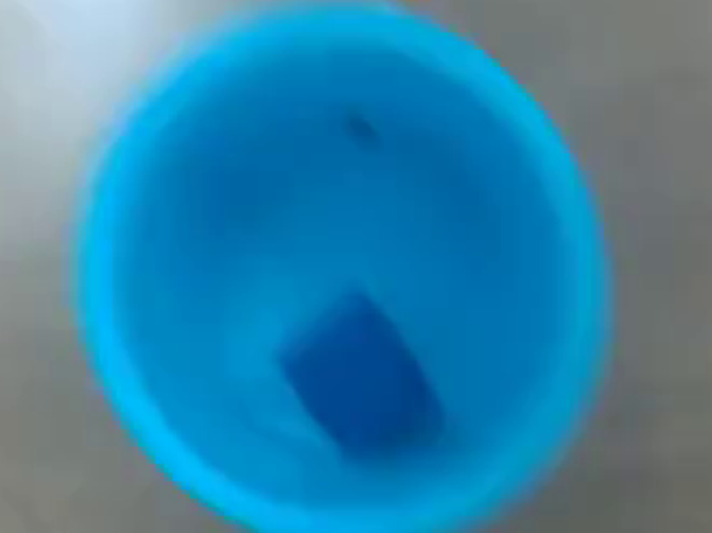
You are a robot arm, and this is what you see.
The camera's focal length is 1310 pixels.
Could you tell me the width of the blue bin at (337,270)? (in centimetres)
9.8 centimetres
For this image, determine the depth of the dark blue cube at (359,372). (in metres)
0.292 metres
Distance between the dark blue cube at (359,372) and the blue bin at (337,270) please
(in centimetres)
3.5 centimetres
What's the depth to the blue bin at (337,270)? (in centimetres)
31.7 centimetres
